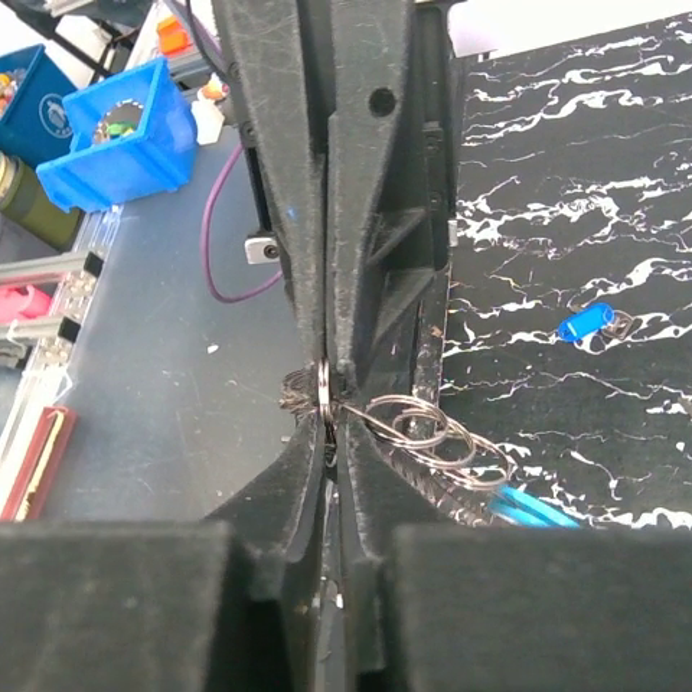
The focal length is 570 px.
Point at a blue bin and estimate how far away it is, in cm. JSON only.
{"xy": [30, 133], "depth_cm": 205.8}
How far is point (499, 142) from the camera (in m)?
0.627
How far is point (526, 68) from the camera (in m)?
0.655
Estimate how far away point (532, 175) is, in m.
0.591
